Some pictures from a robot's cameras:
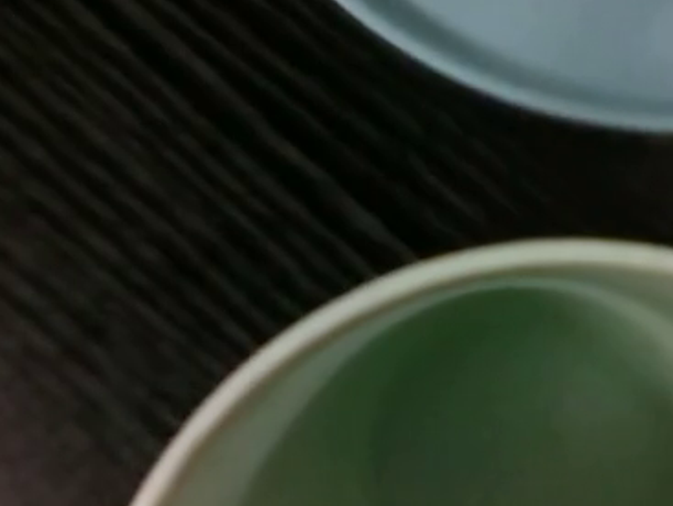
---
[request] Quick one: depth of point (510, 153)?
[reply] 25.0 cm
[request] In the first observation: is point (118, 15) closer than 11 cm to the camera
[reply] no
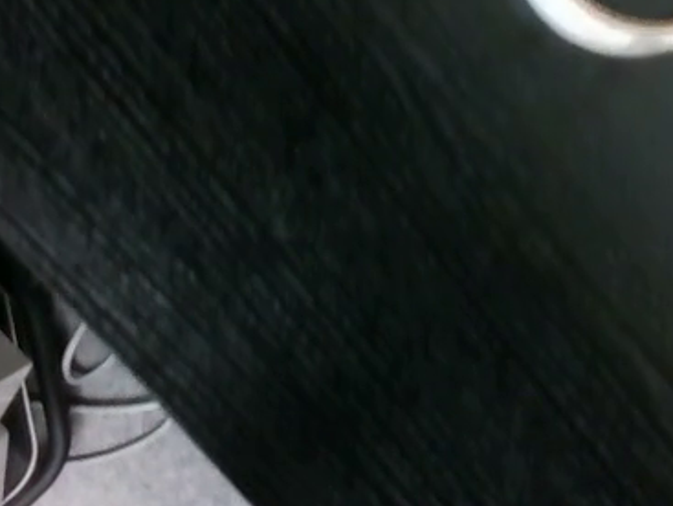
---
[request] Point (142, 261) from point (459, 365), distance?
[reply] 11.3 cm
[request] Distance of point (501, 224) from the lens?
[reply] 38.0 cm
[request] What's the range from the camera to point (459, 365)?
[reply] 38.1 cm
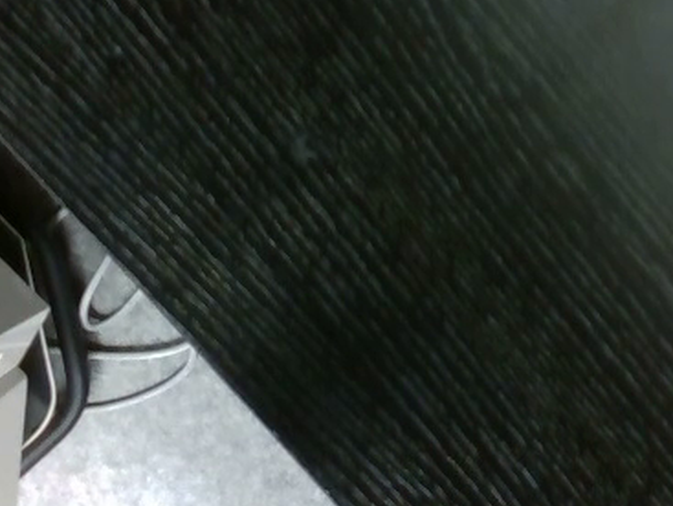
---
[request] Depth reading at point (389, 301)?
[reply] 36.6 cm
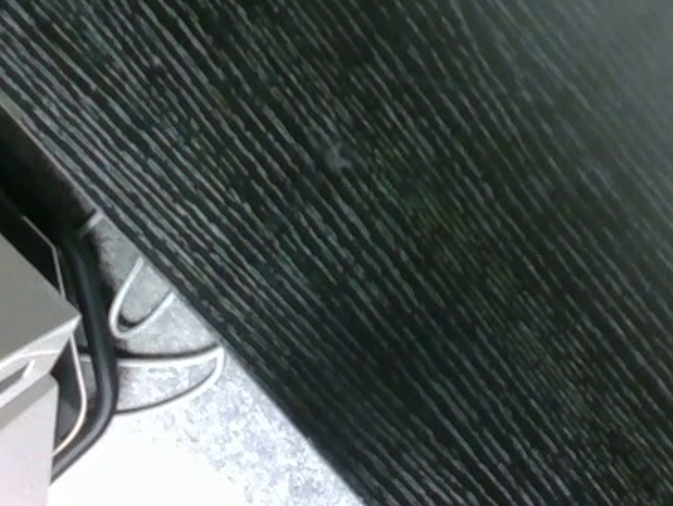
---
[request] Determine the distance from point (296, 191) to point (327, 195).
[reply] 1.0 cm
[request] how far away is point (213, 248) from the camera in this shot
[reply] 35.5 cm
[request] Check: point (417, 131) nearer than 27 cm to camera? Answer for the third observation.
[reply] no
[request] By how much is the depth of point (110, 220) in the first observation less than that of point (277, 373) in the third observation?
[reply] 10.6 cm
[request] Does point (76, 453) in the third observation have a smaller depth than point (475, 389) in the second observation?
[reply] no
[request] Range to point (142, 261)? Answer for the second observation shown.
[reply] 35.9 cm
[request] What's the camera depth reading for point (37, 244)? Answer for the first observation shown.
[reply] 25.8 cm
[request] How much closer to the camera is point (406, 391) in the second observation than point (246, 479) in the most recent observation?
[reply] 91.0 cm
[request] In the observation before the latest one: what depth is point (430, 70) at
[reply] 35.9 cm
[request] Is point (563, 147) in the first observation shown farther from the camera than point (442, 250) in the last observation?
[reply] no
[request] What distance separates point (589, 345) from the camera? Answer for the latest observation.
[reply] 37.9 cm
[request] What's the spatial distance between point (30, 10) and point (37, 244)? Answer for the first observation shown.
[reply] 5.4 cm
